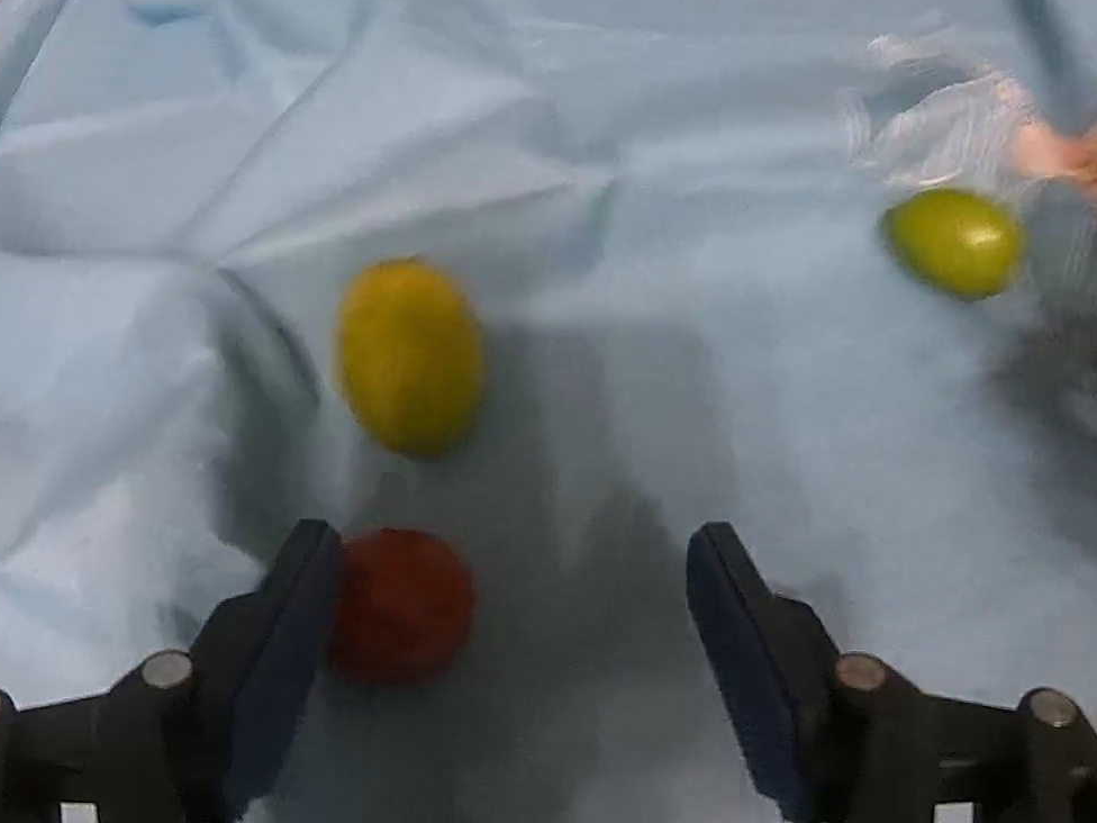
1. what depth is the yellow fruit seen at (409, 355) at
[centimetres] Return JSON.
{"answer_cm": 14.2}
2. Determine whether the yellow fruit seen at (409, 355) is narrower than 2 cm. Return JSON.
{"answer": false}
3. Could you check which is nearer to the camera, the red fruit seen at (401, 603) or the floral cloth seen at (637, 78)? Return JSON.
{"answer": "red fruit"}
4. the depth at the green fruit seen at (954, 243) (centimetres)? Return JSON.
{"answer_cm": 17.9}
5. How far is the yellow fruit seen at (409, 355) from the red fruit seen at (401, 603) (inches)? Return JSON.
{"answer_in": 2.0}
